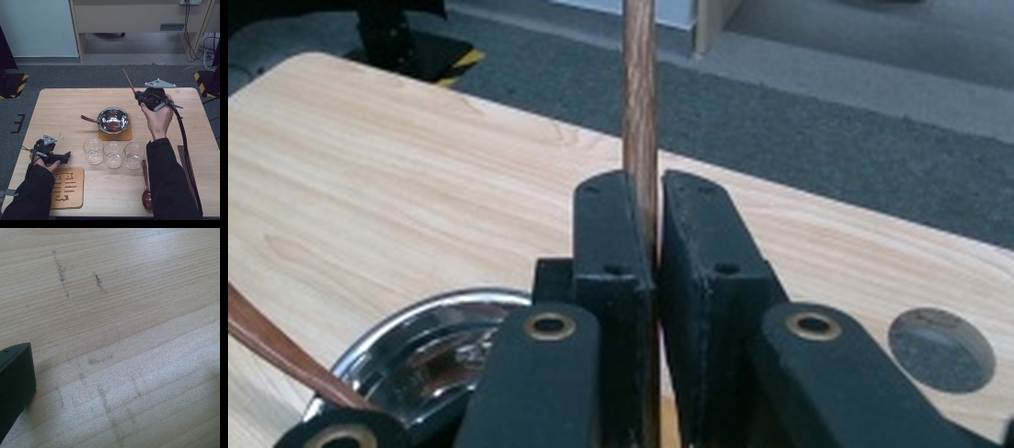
From the lens, point <731, 308> is about 7.7 centimeters away.
The camera sees point <816, 10> at a depth of 171.1 centimeters.
The distance from the camera to point <518, 101> comes out to 147.1 centimeters.
Between point <448, 118> and point <261, 369>, the one more in the foreground is point <261, 369>.
Between point <816, 10> and point <261, 369>, the distance is 168.8 centimeters.
The distance from the camera to point <299, 168> comes out to 44.4 centimeters.
The distance from the camera to point <918, 320> is 34.8 centimeters.
